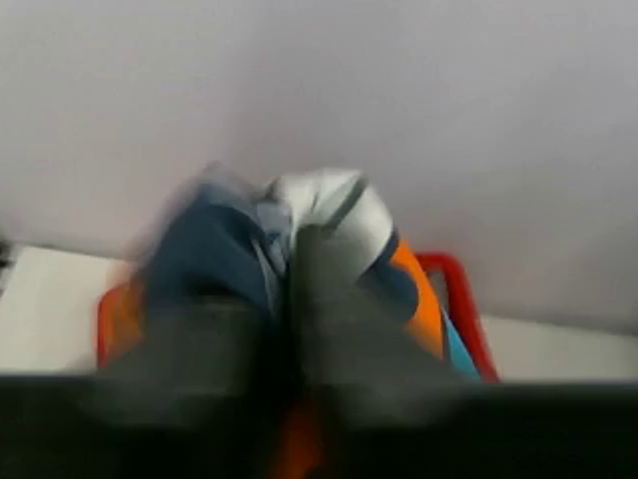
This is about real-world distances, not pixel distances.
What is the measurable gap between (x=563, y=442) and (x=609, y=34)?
1.416ft

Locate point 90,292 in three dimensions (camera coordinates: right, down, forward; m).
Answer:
(-0.201, 0.045, 0.682)

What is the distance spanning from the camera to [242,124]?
53.2 cm

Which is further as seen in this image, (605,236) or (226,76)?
(605,236)

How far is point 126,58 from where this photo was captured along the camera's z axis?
493mm

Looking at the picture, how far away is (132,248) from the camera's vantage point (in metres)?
0.691

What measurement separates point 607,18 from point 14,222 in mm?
516

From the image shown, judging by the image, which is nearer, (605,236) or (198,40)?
(198,40)

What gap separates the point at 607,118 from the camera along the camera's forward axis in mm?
483

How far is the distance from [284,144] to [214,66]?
0.273 feet

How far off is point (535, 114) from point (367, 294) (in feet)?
1.370

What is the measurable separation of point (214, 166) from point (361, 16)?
186mm

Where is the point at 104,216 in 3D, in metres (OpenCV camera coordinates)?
(-0.184, -0.020, 0.657)

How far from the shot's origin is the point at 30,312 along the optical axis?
67.0cm

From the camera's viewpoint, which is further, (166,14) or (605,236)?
(605,236)

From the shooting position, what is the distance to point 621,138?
495mm

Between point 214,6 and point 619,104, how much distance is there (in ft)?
0.822

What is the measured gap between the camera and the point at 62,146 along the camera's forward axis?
1.913ft

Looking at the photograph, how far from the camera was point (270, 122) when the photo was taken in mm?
527

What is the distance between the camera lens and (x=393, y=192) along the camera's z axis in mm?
574

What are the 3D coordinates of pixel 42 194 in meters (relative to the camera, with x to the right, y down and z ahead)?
(-0.232, -0.038, 0.641)
